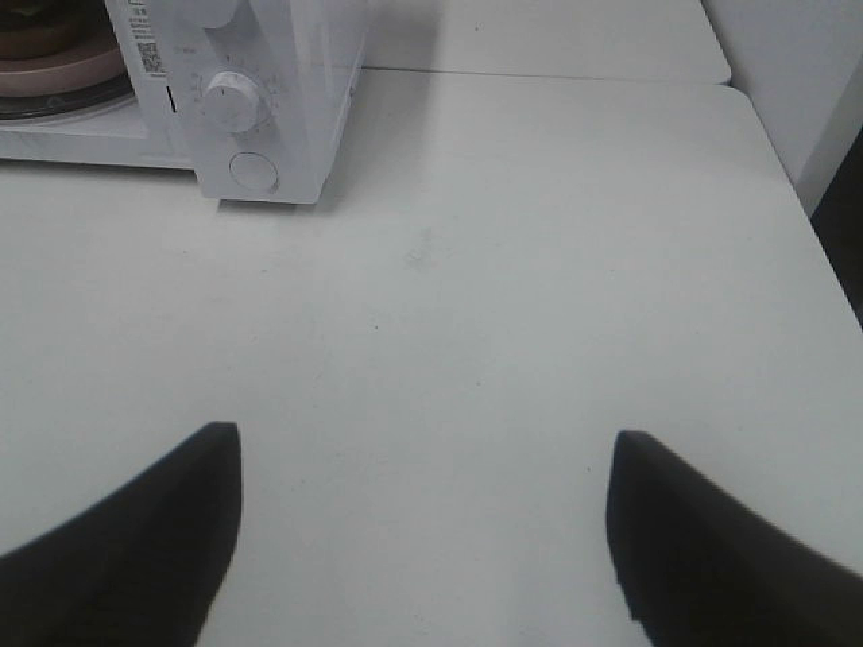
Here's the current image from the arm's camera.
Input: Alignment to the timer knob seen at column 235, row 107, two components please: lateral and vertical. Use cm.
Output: left: 12.3 / up: 3.1
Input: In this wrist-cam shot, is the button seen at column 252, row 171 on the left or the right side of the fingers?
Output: left
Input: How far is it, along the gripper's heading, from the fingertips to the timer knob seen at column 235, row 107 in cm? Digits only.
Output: 36.8
